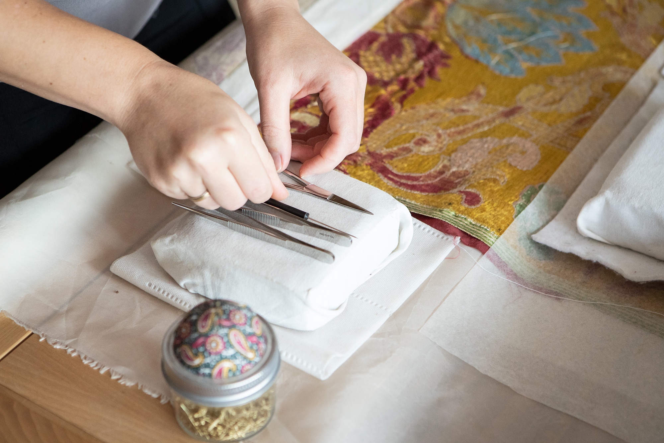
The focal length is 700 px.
What distance separates the paisley patterned jar lid from the camera? A rough figure will do.
Answer:
398 mm
The stitched hemmed white cloth located at (339, 328) is how far from the camera? A rough figure will do.
Answer:
491 mm
depth from camera for the white fabric cushion located at (283, 267)
A rough figure will do.
Answer:
474 mm
Can you tell how far the glass jar located at (221, 372) is from the camera? A rough figure will do.
Answer:
396 mm
Measure the straight-line distance from the stitched hemmed white cloth located at (339, 328) to the white fabric cushion located at (283, 267). A rough figure will do.
Answer:
61 mm
Measure the straight-line distance from the glass jar located at (221, 372) to the paisley patterned jar lid located at (219, 340). A rough figure will do.
Answer:
18 mm
Estimate how far from the lens pixel (98, 274) is. A rough figure will do.
Answer:
547 mm
